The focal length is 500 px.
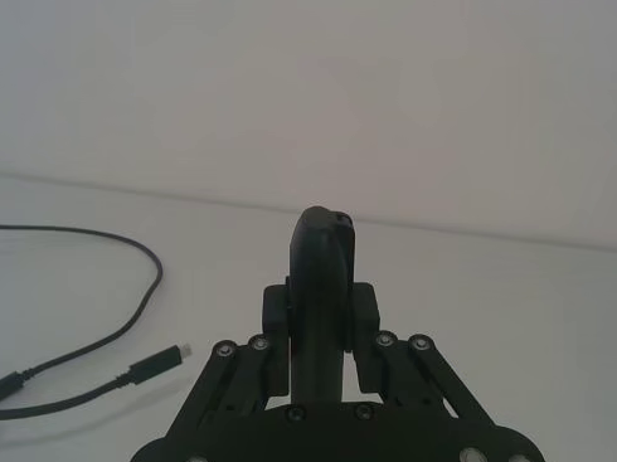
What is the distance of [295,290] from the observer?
159 millimetres

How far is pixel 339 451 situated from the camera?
0.105m

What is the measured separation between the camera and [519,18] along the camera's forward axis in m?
0.412

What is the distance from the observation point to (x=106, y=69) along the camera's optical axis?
0.526 meters

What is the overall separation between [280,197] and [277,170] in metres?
0.029

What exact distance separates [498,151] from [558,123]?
0.057 m

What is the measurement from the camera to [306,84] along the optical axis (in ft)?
1.593

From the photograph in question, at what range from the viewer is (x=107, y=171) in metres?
0.584

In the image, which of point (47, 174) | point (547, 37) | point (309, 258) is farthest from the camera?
point (47, 174)

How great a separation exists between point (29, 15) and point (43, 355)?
0.379m

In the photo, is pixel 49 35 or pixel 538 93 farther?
pixel 49 35

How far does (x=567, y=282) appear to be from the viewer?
42.2cm

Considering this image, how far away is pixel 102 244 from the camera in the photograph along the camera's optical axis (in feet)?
1.458

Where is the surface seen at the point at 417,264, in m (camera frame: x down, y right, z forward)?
(0.029, 0.094, 0.434)

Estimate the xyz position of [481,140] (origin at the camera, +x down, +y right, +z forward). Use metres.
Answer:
(-0.088, 0.167, 0.475)

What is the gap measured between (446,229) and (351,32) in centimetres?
21.6

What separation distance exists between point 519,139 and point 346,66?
0.177 m

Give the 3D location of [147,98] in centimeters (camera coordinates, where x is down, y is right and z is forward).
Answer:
(-14.5, -17.7, 53.4)

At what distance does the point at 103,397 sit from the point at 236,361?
205 millimetres

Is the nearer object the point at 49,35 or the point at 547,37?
the point at 547,37

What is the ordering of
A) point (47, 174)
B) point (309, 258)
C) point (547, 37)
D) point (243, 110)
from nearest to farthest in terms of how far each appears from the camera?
point (309, 258)
point (547, 37)
point (243, 110)
point (47, 174)

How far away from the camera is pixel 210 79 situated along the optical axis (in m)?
0.504

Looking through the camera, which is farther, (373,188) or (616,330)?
(373,188)
